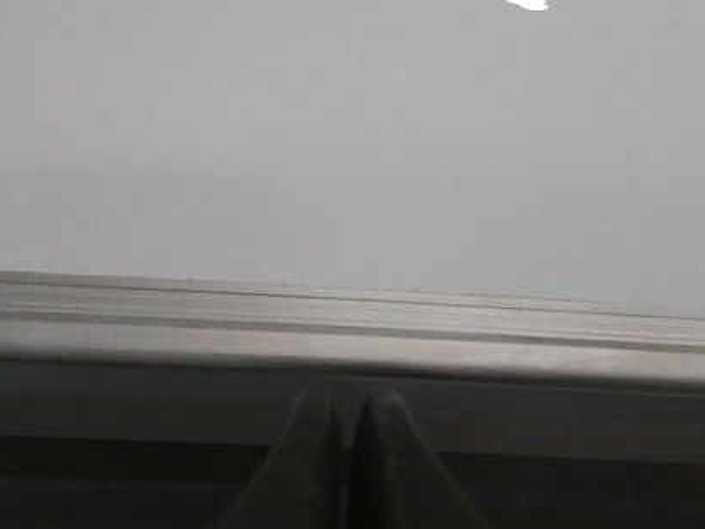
The rail near (351, 332) is how far from pixel (303, 198), in millimetres?
Answer:
34 millimeters.
Please tell me the depth of pixel (423, 201) as seen from the camera. Report lengths in millimetres.
Answer:
206 millimeters.
What's the 3D distance pixel (262, 181) to pixel (404, 191), in millimetres?
Answer:
35 millimeters.
Camera-to-rail near (351, 332) range, in millimetres?
Answer:
204 millimeters.
